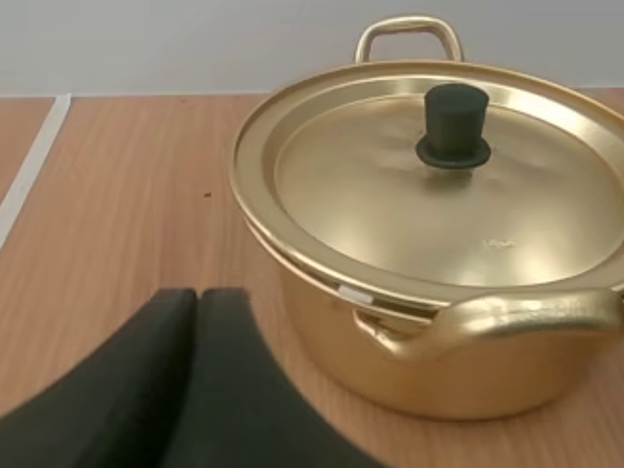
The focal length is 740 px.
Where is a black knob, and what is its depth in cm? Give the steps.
Position in the image: (455, 126)
Opposite edges: (453, 84), (453, 168)
Apparent size = 168 - 84 = 84 px
Actual size ≈ 3.1 cm
Distance from the camera = focal length × actual size / apparent size = 740 × 3.1 / 84 = 27.3 cm
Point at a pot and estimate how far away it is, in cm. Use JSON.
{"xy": [465, 282], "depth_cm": 23.4}
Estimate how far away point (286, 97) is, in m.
0.330
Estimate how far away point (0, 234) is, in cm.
37.2
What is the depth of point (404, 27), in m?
0.367
